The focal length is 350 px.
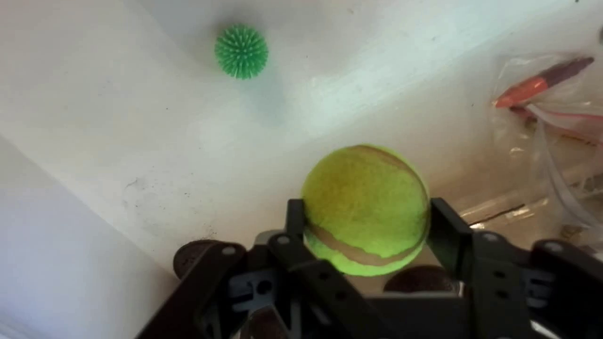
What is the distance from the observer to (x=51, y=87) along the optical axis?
284mm

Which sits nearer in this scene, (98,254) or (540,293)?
(540,293)

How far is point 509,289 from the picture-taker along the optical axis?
9.0 cm

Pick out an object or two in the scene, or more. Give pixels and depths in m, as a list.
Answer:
- spiky green ball (241, 51): 0.240 m

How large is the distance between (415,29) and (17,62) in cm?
30.9

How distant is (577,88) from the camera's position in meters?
0.276

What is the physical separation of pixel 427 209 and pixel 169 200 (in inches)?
10.97

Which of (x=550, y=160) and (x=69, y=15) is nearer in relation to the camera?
(x=550, y=160)

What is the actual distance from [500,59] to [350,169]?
7.82 inches

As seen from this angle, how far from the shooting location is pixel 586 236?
339 millimetres

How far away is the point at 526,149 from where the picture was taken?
1.017 ft

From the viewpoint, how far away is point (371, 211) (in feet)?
0.449

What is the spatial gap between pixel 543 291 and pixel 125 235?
38.4 centimetres

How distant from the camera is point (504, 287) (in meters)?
0.090

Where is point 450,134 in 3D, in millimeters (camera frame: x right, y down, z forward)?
(129, -33, 304)

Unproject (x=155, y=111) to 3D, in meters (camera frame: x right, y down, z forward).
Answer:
(-0.127, -0.052, 0.295)

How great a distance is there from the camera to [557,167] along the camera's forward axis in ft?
0.735
